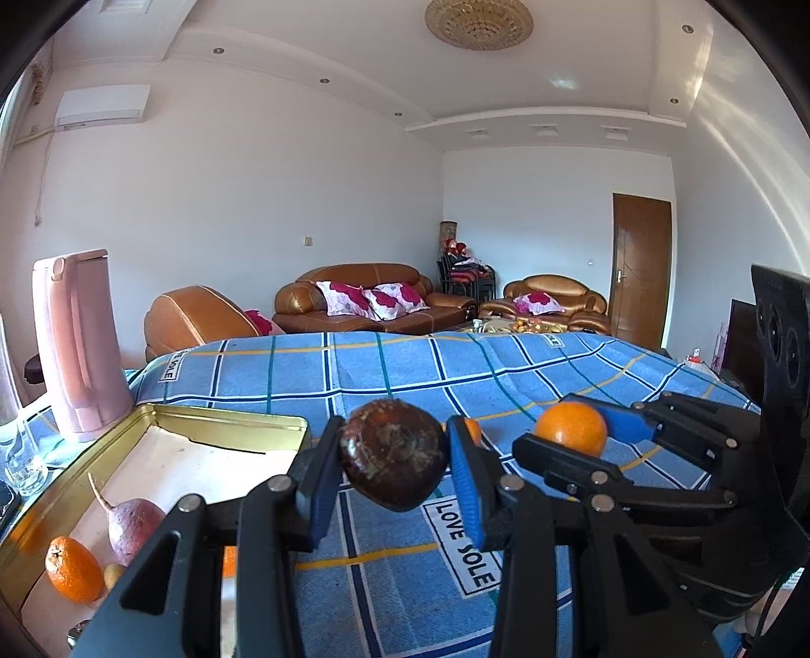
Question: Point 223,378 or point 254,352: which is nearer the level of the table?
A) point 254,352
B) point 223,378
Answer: B)

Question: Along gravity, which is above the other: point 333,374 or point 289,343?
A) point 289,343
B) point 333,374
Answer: A)

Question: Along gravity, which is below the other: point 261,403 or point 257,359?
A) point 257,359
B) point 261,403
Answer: B)

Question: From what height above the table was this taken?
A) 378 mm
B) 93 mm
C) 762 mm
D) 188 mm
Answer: D)

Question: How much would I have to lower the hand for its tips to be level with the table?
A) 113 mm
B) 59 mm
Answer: A)

